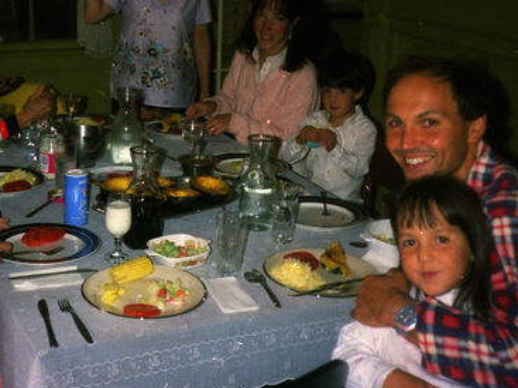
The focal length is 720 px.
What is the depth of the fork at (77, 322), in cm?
154.1
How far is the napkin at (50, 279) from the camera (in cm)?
172.3
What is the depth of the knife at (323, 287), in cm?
171.5
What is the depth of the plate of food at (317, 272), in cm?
180.9
